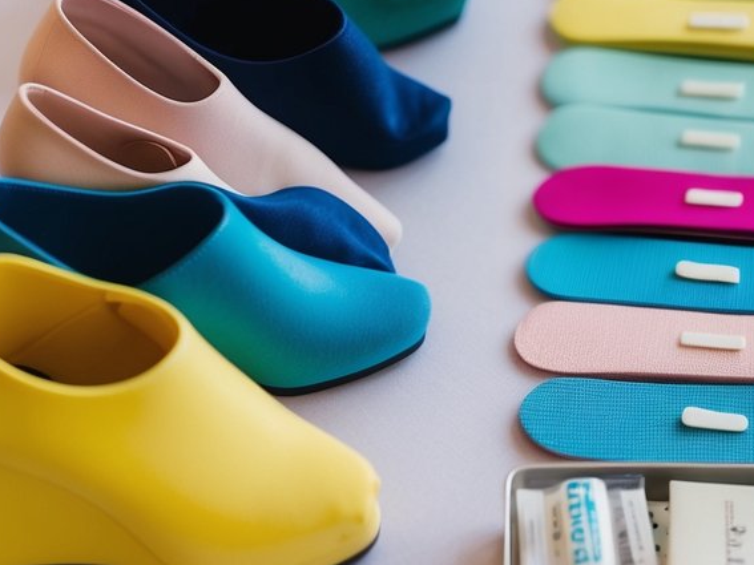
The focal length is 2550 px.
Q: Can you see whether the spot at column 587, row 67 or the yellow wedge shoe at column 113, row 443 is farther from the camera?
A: spot at column 587, row 67
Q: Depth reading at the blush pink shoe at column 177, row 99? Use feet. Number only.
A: 4.5
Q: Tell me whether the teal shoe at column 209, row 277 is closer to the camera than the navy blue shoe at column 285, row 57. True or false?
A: True.
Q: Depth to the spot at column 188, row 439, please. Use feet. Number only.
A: 3.8
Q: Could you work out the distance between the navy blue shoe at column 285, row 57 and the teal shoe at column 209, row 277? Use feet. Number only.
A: 0.7
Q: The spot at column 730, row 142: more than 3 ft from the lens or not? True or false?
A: True.
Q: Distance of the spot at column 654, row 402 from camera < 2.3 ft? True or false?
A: False.
